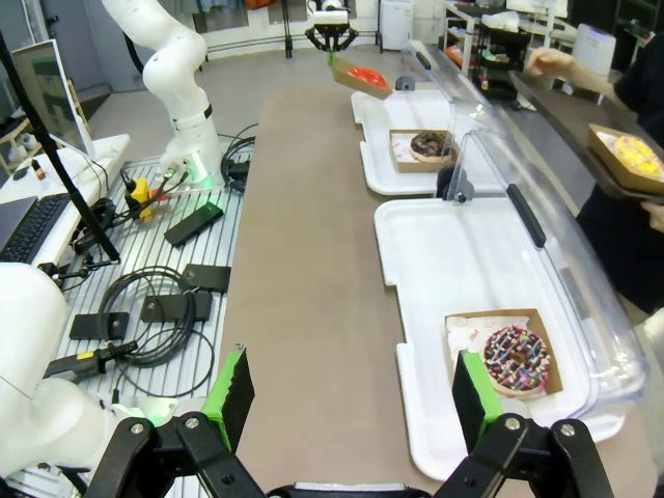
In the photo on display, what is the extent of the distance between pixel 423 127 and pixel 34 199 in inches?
45.26

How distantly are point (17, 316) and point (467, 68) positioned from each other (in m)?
3.331

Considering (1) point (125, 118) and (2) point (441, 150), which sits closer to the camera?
(2) point (441, 150)

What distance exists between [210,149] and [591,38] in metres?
3.050

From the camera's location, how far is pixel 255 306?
548mm

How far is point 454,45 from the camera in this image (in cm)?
304.9

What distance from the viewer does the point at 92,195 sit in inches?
36.29

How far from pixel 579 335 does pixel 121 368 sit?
2.390 feet

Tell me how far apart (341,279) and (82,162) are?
100.9 centimetres

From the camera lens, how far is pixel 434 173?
0.724m

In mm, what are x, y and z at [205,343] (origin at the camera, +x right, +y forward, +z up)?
(-237, 672, -163)

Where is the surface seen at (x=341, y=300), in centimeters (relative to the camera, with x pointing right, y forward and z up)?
(1.5, 55.0, -6.3)

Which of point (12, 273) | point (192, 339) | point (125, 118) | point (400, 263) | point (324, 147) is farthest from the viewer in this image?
point (125, 118)

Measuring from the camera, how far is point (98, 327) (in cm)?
67.9

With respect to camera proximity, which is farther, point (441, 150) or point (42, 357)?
point (441, 150)

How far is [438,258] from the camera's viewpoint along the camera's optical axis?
0.581 meters

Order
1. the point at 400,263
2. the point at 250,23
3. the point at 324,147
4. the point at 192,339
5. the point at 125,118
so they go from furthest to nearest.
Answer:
the point at 250,23, the point at 125,118, the point at 324,147, the point at 192,339, the point at 400,263

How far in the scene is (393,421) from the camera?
1.389ft

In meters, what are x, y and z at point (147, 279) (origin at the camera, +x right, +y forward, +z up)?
(-0.405, 0.764, -0.049)

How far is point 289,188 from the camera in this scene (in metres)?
0.732

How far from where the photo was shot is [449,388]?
17.31 inches

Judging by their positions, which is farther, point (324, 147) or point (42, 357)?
point (324, 147)

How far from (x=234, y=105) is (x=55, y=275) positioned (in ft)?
8.497
